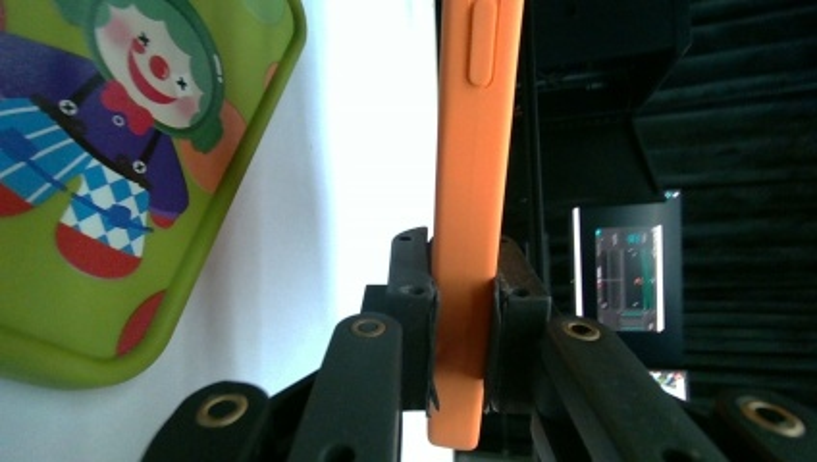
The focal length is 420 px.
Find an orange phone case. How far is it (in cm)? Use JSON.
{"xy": [480, 22], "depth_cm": 6.7}
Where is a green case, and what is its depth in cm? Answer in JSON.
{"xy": [143, 81], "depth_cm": 9.9}
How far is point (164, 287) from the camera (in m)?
0.103
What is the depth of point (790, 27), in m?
1.902
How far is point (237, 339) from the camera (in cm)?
14.2
